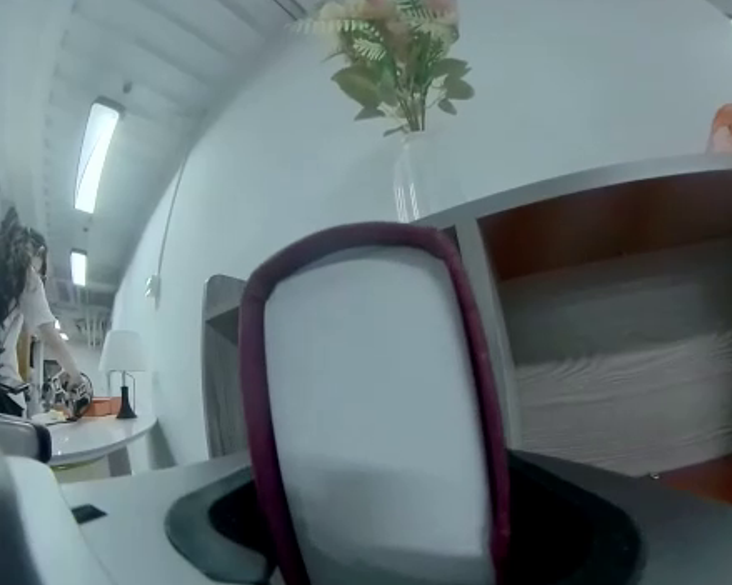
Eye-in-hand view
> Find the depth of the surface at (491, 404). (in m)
Roughly 0.059m from the viewpoint.
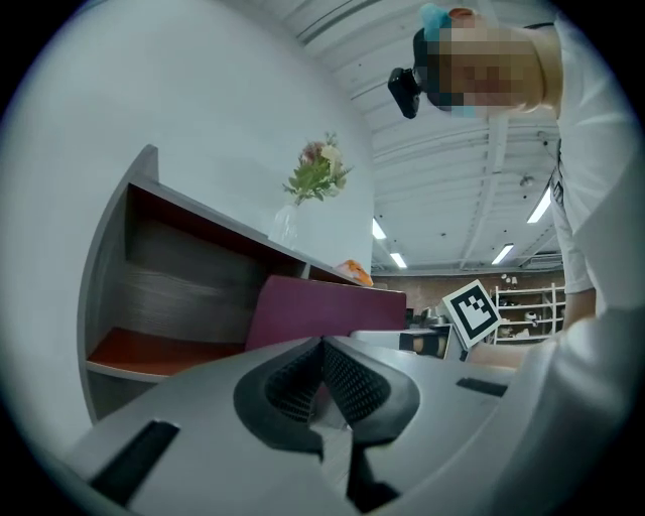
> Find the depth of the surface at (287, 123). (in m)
Roughly 0.450m from the viewpoint.
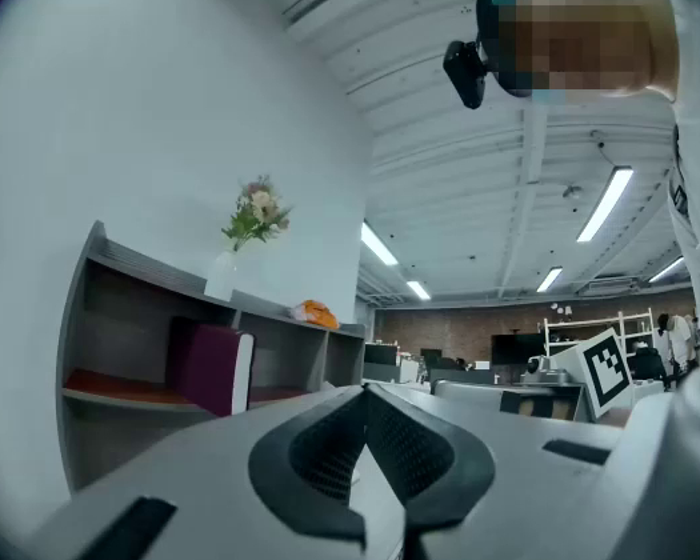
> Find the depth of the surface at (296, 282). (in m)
Roughly 0.744m from the viewpoint.
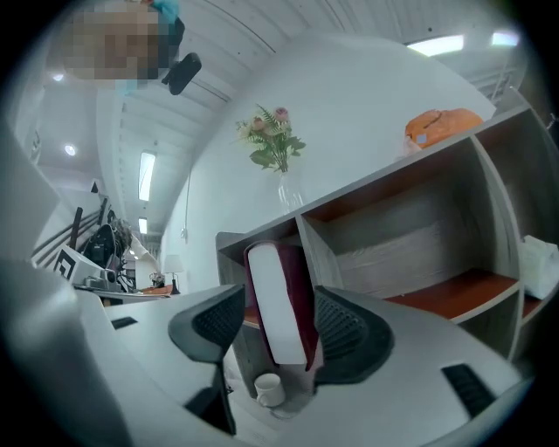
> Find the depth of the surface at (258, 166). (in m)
Roughly 0.551m from the viewpoint.
